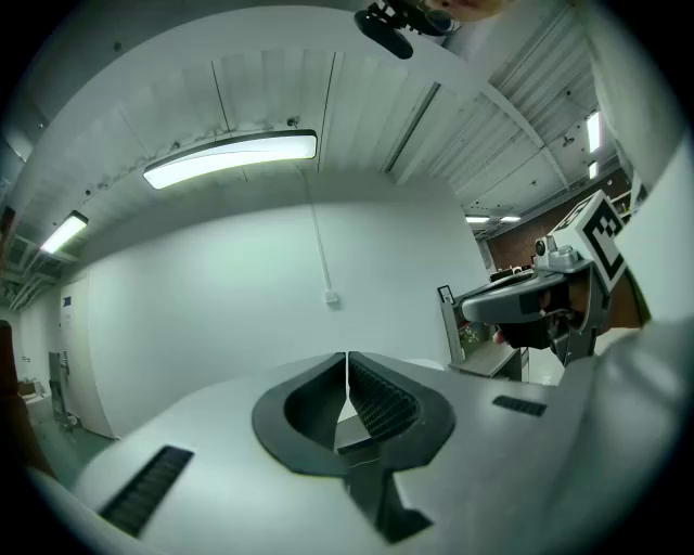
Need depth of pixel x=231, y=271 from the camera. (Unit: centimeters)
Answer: 114.3 cm
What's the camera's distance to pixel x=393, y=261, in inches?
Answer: 57.7 in
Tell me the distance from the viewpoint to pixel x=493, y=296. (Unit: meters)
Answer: 0.126 m
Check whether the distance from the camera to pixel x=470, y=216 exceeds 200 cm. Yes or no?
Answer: Yes
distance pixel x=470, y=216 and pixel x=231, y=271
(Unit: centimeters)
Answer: 367.5 cm
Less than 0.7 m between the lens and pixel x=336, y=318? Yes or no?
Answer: No
